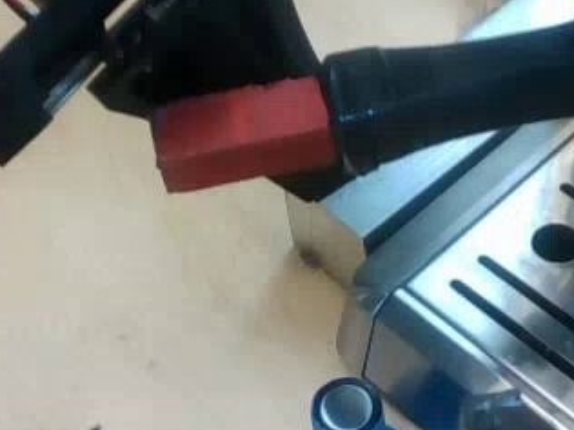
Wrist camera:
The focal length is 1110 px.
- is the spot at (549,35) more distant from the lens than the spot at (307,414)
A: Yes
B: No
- B
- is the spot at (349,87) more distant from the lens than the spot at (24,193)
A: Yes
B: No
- B
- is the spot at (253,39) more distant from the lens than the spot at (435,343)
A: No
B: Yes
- A
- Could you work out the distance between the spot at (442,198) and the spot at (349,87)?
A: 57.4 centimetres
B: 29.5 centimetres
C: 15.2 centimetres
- C
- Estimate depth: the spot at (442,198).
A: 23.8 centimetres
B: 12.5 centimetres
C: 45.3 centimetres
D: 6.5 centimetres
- C
